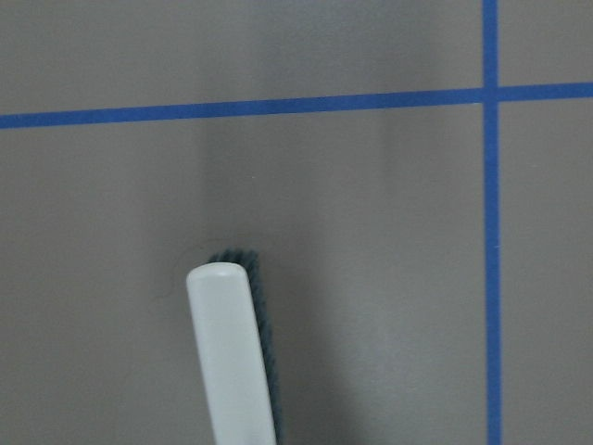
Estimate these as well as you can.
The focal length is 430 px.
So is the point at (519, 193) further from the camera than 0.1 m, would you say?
Yes.

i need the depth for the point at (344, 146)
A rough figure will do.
About 0.30 m from the camera.

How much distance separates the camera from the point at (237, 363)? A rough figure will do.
Roughly 0.26 m from the viewpoint.

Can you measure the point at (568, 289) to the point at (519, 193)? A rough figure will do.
My estimate is 0.08 m.

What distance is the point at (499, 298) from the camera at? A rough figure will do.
The point at (499, 298) sits about 0.30 m away.

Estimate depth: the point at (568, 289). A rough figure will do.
The depth is 0.29 m.

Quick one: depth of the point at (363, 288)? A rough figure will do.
I'd estimate 0.31 m.

